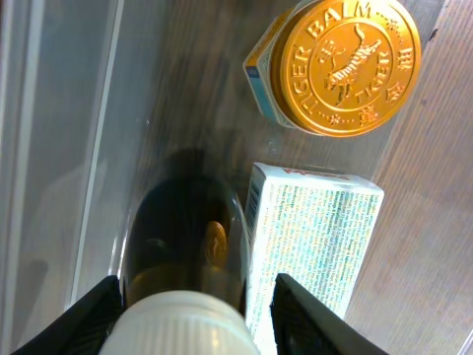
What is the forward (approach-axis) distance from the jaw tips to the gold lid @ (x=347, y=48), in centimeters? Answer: 1.8cm
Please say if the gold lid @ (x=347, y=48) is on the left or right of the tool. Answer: Right
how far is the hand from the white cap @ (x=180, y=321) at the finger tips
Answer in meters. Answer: 0.032m
